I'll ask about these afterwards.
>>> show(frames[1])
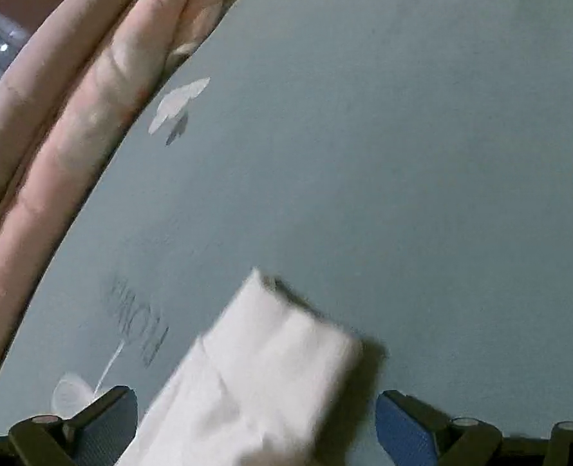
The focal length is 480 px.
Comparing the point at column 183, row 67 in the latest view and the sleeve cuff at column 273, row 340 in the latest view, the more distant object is the point at column 183, row 67 in the latest view.
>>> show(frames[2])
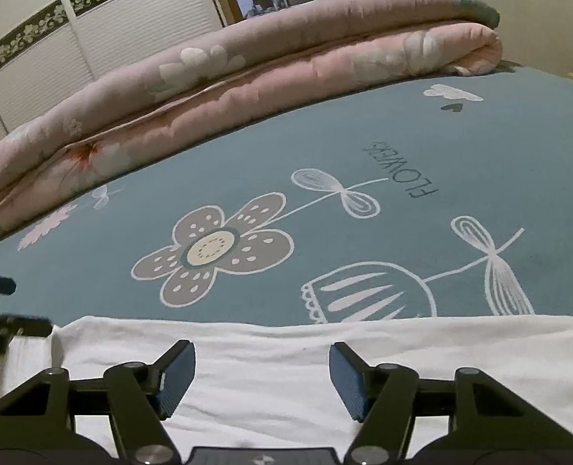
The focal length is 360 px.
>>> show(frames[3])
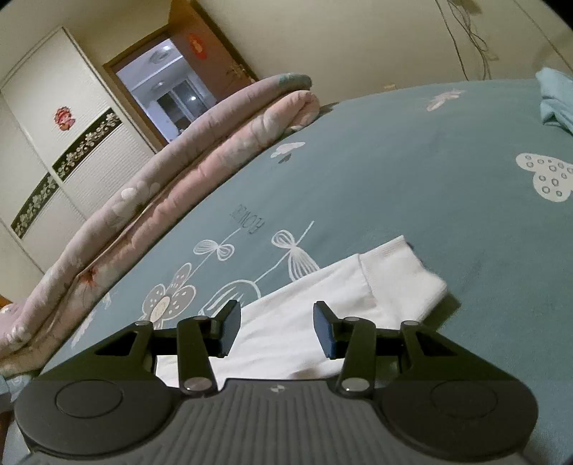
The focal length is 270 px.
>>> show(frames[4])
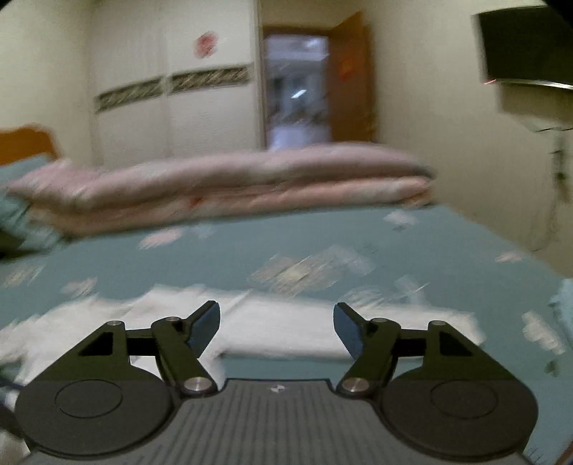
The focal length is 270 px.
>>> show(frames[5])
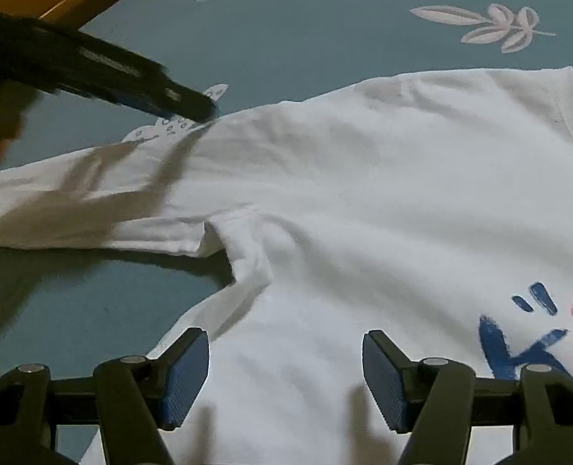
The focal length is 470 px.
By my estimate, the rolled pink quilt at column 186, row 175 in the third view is seventy-two centimetres from the camera.
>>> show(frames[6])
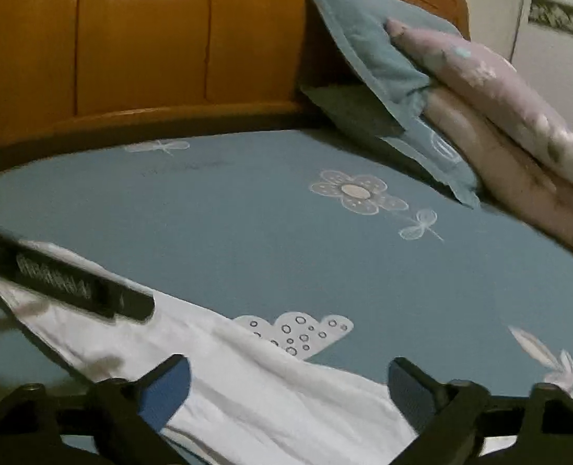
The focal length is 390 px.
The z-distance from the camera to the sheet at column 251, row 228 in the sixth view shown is forty-seven centimetres.
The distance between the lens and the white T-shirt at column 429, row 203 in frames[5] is twenty-three centimetres.
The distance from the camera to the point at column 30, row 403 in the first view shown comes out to forty centimetres.
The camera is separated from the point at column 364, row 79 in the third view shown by one hundred eighteen centimetres.
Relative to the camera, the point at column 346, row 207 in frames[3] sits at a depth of thirty centimetres.
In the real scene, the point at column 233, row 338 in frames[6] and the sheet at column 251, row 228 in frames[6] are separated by nineteen centimetres, point to point.
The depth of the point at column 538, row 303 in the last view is forty centimetres.
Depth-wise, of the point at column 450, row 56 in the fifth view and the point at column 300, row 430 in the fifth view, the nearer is the point at column 300, row 430 in the fifth view.
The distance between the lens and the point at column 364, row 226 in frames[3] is twenty-six centimetres.
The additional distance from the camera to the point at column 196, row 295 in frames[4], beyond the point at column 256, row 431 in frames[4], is forty-five centimetres.
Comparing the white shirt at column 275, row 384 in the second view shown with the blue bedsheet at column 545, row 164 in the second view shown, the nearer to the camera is the white shirt.
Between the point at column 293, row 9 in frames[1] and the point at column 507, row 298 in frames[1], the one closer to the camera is the point at column 507, row 298 in frames[1].
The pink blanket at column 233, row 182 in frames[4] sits eighty-seven centimetres from the camera.
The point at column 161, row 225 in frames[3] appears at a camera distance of seventy-two centimetres.
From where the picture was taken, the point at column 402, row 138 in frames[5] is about twenty-six centimetres away.
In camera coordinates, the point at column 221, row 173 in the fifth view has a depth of thirty centimetres.
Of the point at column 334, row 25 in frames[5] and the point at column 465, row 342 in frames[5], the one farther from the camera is the point at column 334, row 25 in frames[5].
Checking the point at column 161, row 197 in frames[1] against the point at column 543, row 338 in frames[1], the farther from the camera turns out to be the point at column 161, row 197 in frames[1].
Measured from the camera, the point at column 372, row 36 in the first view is twenty-nine centimetres away.
